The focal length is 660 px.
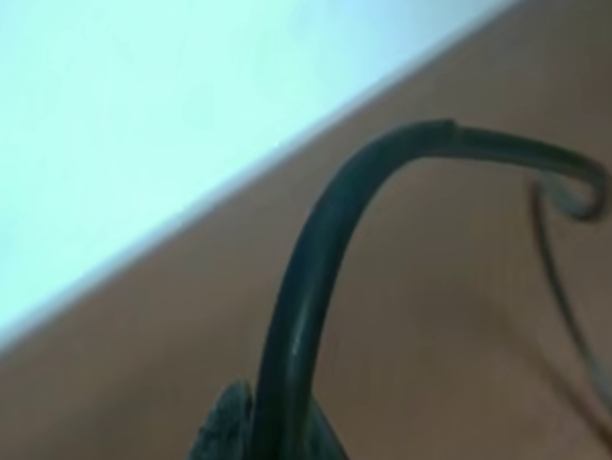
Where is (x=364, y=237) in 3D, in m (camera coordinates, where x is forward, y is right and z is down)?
(0.592, 0.052, 0.006)

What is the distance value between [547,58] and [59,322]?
1.849 ft

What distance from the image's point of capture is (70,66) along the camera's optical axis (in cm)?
57.8

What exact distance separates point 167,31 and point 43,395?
1.229 ft

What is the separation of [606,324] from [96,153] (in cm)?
47.0

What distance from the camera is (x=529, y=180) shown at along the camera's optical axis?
552mm

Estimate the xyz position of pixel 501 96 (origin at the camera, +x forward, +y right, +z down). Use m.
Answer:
(0.621, 0.182, -0.125)

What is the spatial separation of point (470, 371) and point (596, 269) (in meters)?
0.116

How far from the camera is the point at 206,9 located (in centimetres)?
59.0

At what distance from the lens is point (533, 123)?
0.586 metres

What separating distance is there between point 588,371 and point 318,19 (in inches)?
15.54

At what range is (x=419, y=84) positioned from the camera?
679 mm

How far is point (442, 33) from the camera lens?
0.700 m

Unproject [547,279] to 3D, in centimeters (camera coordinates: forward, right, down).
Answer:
(49.4, 17.6, 3.6)

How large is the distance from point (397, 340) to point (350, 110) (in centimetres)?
28.3

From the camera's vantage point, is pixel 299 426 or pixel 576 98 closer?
pixel 299 426

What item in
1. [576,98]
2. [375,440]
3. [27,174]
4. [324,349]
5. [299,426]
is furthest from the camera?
[27,174]

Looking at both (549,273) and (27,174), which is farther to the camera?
(27,174)

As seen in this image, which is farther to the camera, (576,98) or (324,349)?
(576,98)

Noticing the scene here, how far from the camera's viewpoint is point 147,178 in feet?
2.237

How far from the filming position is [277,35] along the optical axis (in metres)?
0.633

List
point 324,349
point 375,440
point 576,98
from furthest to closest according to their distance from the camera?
point 576,98 > point 324,349 > point 375,440

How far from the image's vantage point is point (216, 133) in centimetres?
67.8
